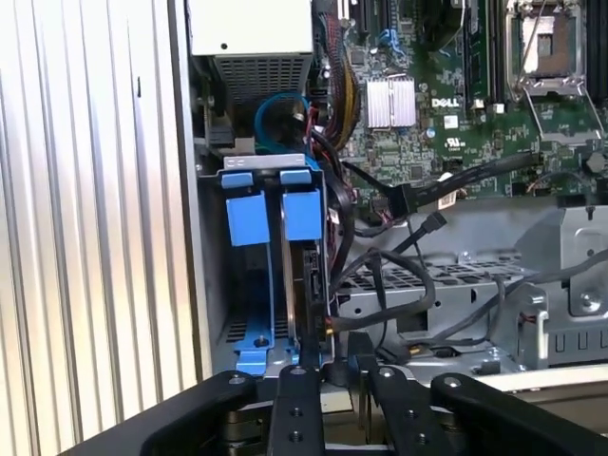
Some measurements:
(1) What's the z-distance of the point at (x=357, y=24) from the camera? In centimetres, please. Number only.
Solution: 33.4
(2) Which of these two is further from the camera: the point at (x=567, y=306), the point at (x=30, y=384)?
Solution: point at (x=30, y=384)
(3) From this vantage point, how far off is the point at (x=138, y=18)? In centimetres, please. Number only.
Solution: 33.7
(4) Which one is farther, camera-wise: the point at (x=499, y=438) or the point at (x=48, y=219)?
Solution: point at (x=48, y=219)
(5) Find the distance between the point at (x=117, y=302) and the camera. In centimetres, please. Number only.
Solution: 35.0
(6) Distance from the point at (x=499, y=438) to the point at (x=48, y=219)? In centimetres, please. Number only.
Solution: 37.9
